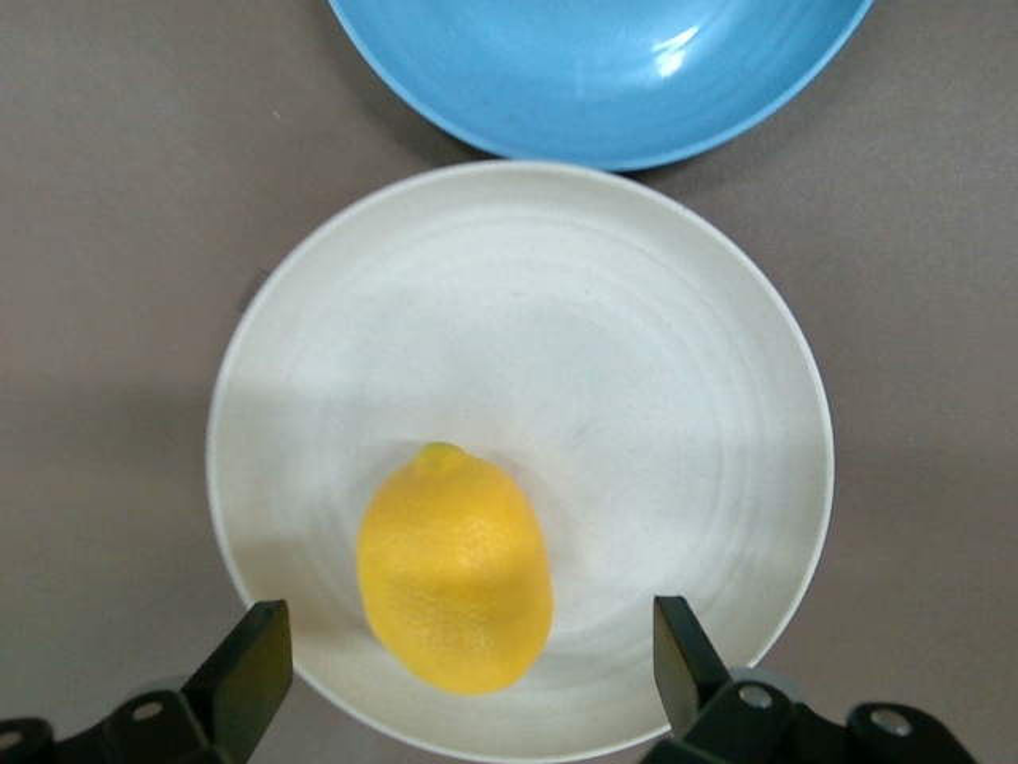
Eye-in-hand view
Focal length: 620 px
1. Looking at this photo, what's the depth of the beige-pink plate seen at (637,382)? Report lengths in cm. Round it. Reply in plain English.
Seen from the camera, the beige-pink plate seen at (637,382) lies at a depth of 23 cm.
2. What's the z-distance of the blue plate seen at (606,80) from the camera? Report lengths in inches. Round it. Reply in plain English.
The blue plate seen at (606,80) sits 9 in from the camera.
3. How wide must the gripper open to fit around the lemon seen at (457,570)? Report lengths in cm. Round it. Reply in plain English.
Width-wise, the lemon seen at (457,570) comes in at 6 cm.
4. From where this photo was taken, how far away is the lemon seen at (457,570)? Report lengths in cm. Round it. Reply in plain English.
The estimated depth of the lemon seen at (457,570) from the camera is 18 cm.
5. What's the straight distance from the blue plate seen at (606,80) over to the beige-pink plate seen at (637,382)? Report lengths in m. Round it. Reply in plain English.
distance from the blue plate seen at (606,80) to the beige-pink plate seen at (637,382) is roughly 0.11 m
